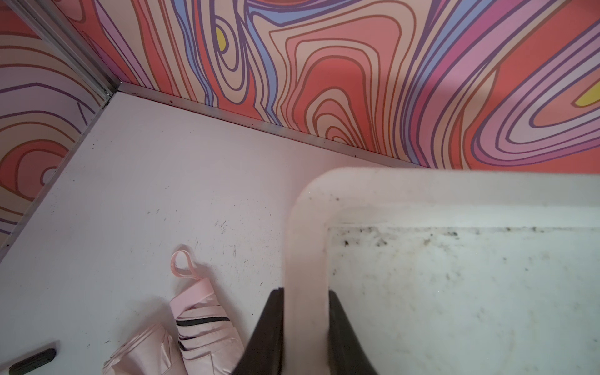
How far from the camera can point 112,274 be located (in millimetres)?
302

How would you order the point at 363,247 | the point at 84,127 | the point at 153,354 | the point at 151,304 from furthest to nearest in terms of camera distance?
the point at 84,127
the point at 151,304
the point at 153,354
the point at 363,247

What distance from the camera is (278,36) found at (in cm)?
28.0

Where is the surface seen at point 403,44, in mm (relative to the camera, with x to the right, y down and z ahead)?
(125, -159, 256)

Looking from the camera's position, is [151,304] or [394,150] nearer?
[151,304]

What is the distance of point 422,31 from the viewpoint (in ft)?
0.788

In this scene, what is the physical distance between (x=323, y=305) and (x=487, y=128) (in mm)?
401

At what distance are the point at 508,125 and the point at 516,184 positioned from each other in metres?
0.333

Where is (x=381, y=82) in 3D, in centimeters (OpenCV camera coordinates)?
(11.6, -13.8, 30.4)

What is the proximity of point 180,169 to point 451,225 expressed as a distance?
0.388 meters

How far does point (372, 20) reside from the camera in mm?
242

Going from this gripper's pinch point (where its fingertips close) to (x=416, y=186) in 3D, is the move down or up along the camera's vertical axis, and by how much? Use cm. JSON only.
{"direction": "up", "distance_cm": 5.0}

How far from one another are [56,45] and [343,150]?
51.3 cm

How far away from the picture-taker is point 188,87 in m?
0.400

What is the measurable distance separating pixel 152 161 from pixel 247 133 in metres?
0.168

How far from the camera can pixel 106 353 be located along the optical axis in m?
0.273

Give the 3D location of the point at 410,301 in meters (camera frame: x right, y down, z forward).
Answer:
(0.052, 0.052, 0.100)

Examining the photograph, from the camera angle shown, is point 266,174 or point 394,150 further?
point 394,150

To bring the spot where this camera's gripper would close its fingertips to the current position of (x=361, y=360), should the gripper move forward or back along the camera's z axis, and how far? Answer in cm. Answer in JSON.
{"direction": "back", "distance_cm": 3.6}

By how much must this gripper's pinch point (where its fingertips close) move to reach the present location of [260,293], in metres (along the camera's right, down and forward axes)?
(-0.062, 0.103, 0.218)

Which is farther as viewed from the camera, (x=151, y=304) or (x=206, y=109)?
(x=206, y=109)

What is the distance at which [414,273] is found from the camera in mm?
104

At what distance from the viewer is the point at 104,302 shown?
290 mm

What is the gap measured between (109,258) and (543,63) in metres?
0.609

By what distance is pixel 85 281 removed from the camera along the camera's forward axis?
0.970 ft

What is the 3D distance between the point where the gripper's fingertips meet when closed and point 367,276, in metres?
0.034

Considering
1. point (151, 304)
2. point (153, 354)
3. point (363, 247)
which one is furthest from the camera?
point (151, 304)
